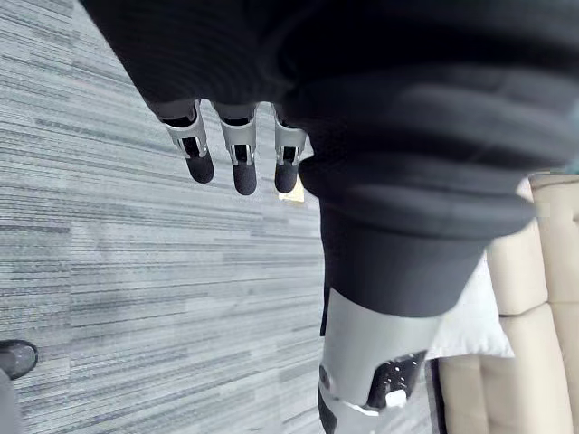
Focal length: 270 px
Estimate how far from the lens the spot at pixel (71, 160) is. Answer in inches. Close to 20.6 in.
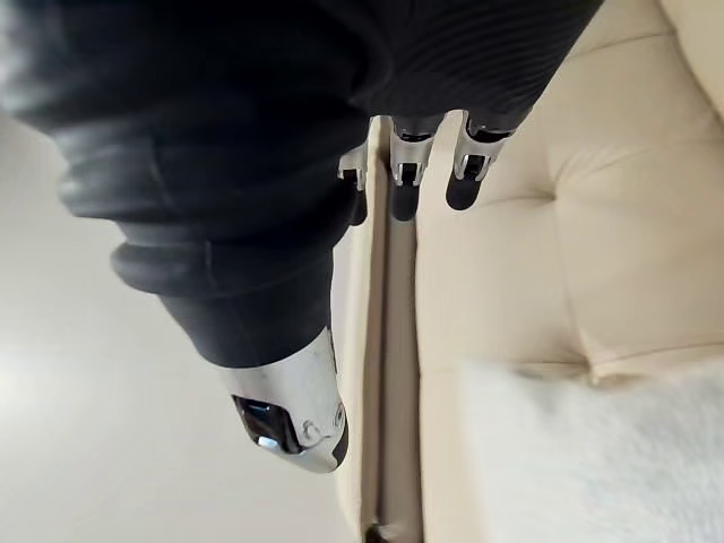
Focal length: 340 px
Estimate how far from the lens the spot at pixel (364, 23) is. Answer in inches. Close to 1.9 in.
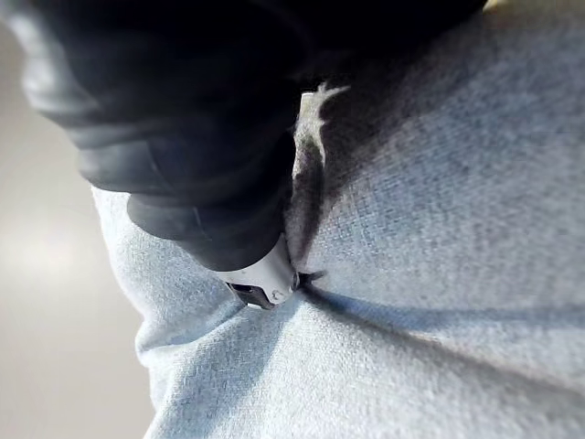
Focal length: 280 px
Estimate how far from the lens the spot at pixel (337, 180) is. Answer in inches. Close to 2.9 in.
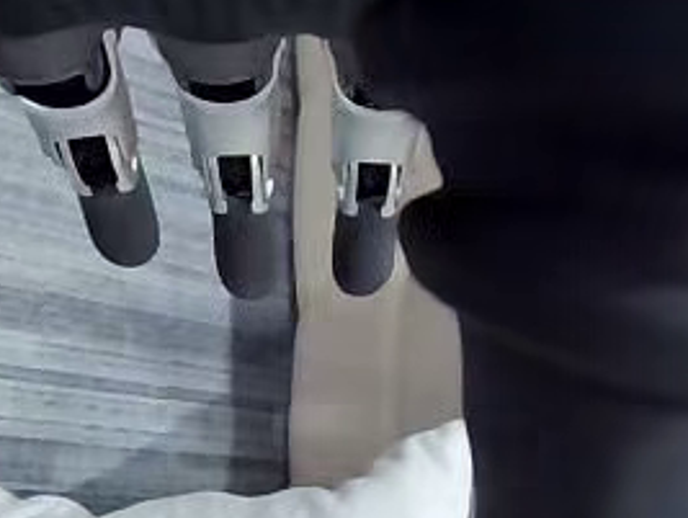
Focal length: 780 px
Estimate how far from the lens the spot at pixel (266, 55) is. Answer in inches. Close to 5.4 in.
